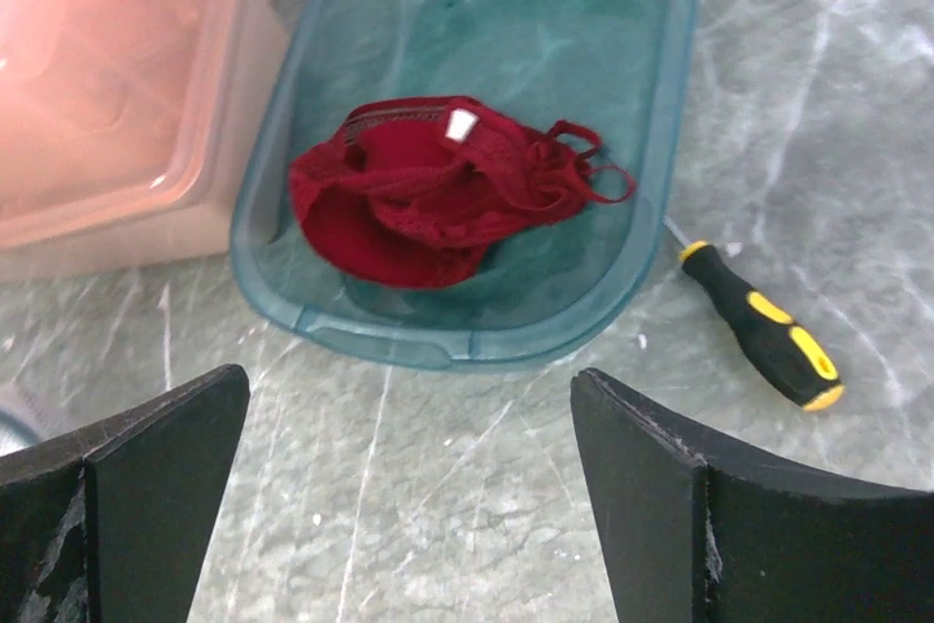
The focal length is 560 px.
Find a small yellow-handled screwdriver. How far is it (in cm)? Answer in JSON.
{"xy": [785, 353], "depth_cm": 27.2}
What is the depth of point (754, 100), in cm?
34.6
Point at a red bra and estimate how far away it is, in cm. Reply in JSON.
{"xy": [433, 178], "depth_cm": 32.4}
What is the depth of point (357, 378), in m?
0.38
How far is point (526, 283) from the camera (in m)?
0.36
